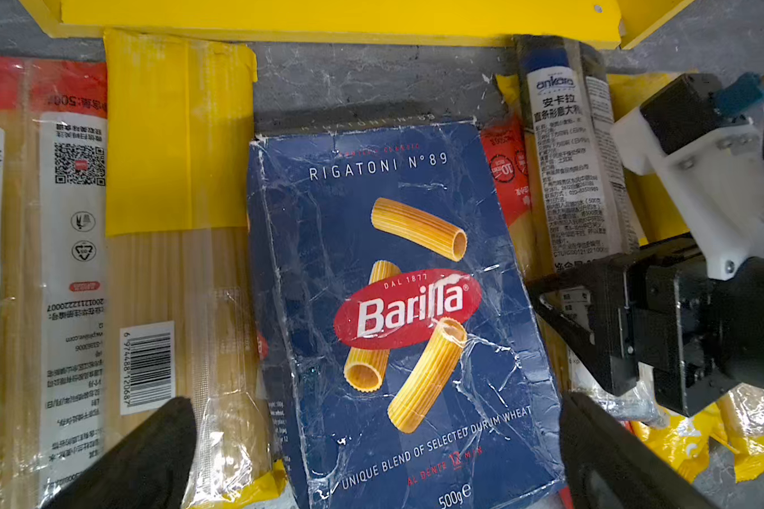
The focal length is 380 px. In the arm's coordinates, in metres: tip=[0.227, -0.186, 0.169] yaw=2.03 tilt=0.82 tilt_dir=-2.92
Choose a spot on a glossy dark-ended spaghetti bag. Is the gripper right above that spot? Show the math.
Glossy dark-ended spaghetti bag: at (563, 150)
Spot straight below the gripper: (327, 389)
Offset right in the picture ≈ 0.168 m
Offset up in the picture ≈ 0.144 m
Picture right, in the arm's axes = (cos(yaw), sin(yaw)) = (cos(2.03), sin(2.03)) = (-0.443, 0.896)
Picture up, in the arm's axes = (-sin(yaw), cos(yaw)) = (-0.896, -0.443)
Move = offset right × picture right + offset up × picture up = 0.168 × (-0.443, 0.896) + 0.144 × (-0.896, -0.443) = (-0.203, 0.087) m
New position = tip + move = (0.227, -0.186) + (-0.203, 0.087) = (0.024, -0.099) m
Distance to move = √((-0.203)² + 0.087²) = 0.221 m
Lined up (within 0.02 m)? 0.221 ≥ 0.02, so no
